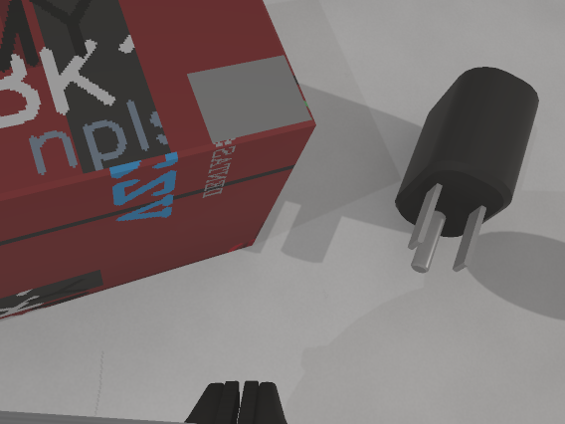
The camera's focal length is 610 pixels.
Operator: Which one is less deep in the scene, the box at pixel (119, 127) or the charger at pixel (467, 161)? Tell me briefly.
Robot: The box is closest.
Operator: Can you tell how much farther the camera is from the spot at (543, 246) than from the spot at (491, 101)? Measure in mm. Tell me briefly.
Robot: It's 32 mm farther away.
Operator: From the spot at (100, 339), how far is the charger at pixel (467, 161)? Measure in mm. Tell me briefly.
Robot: 99 mm
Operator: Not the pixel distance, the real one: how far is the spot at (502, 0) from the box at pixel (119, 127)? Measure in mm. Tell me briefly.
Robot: About 176 mm.
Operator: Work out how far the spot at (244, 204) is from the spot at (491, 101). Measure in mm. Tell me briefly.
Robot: I'd say 71 mm.
